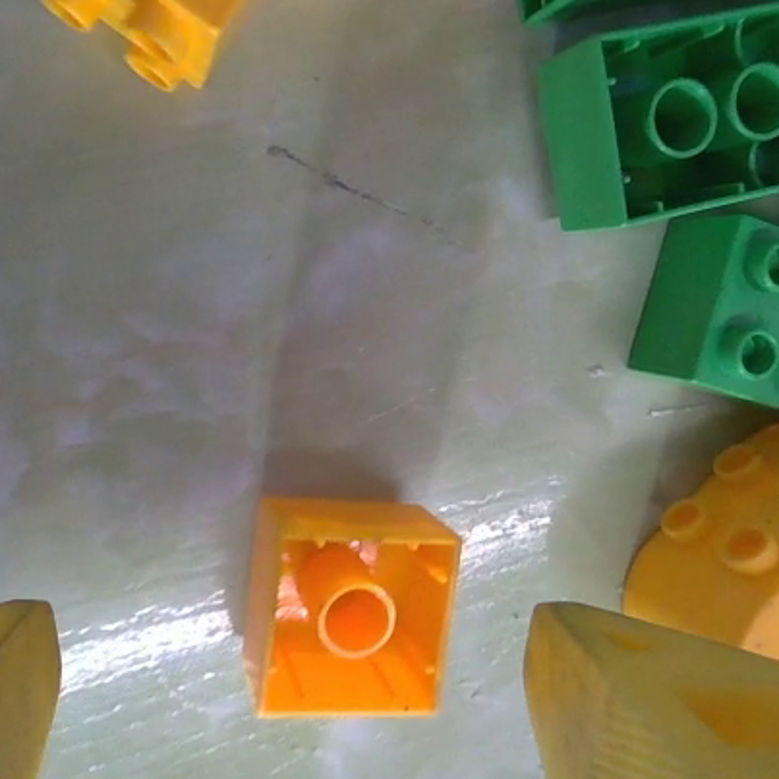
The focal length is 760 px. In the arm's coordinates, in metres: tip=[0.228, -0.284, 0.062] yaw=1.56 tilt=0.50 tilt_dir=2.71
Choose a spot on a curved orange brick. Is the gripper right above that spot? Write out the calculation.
Curved orange brick: at (776, 548)
Spot straight below the gripper: (236, 500)
Error right in the picture: about 0.091 m
Error up in the picture: about -0.006 m
Picture right, in the arm's axes = (cos(yaw), sin(yaw)) = (cos(1.56), sin(1.56)) = (0.011, 1.000)
Picture up, in the arm's axes = (-sin(yaw), cos(yaw)) = (-1.000, 0.011)
Move = error right * picture right + error up * picture up = 0.091 * (0.011, 1.000) + (-0.006) * (-1.000, 0.011) = (0.007, 0.091) m
Target = tip + move = (0.228, -0.284) + (0.007, 0.091) = (0.235, -0.193) m
Length of the move = sqrt(0.007^2 + 0.091^2) = 0.091 m
Lined up (within 0.02 m)? 0.091 >= 0.02, so no
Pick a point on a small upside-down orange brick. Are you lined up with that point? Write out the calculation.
Small upside-down orange brick: at (352, 607)
Spot straight below the gripper: (236, 500)
Error right in the picture: about 0.017 m
Error up in the picture: about -0.016 m
Picture right, in the arm's axes = (cos(yaw), sin(yaw)) = (cos(1.56), sin(1.56)) = (0.011, 1.000)
Picture up, in the arm's axes = (-sin(yaw), cos(yaw)) = (-1.000, 0.011)
Move = error right * picture right + error up * picture up = 0.017 * (0.011, 1.000) + (-0.016) * (-1.000, 0.011) = (0.016, 0.017) m
Target = tip + move = (0.228, -0.284) + (0.016, 0.017) = (0.244, -0.267) m
Length of the move = sqrt(0.016^2 + 0.017^2) = 0.023 m
Lined up (within 0.02 m)? 0.023 >= 0.02, so no
